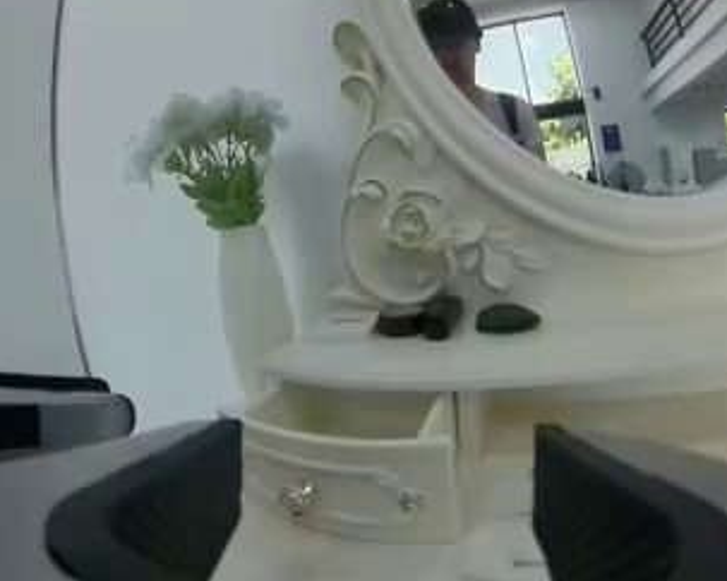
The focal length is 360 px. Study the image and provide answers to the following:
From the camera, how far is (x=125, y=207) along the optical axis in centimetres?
63.1

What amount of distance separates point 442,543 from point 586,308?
22.6cm

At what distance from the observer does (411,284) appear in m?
0.363

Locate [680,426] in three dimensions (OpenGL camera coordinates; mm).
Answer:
(252, -118, -231)

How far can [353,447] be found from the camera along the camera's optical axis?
0.643ft

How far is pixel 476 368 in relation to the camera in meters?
0.232

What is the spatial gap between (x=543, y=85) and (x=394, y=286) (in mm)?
259

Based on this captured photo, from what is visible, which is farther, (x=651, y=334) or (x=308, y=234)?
(x=308, y=234)

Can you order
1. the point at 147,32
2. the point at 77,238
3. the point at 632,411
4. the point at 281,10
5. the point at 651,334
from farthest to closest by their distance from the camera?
the point at 77,238 > the point at 147,32 > the point at 281,10 > the point at 632,411 > the point at 651,334

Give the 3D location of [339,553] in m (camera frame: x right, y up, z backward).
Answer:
(-0.016, -0.162, -0.203)

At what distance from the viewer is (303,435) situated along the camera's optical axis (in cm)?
21.1

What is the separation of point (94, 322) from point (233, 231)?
70.3cm

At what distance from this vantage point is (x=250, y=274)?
1.144ft

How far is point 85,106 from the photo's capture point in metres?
0.651

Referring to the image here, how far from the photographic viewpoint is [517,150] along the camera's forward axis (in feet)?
0.923

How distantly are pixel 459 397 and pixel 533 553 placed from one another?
11.1cm

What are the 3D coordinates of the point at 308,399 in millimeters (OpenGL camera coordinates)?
(-48, -95, -312)

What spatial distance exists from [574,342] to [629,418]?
10.3 centimetres

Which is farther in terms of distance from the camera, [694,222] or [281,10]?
[281,10]

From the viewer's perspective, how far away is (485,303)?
1.108 ft

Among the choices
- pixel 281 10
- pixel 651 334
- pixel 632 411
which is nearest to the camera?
pixel 651 334

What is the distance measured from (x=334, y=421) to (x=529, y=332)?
0.589 ft

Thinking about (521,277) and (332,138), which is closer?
(521,277)
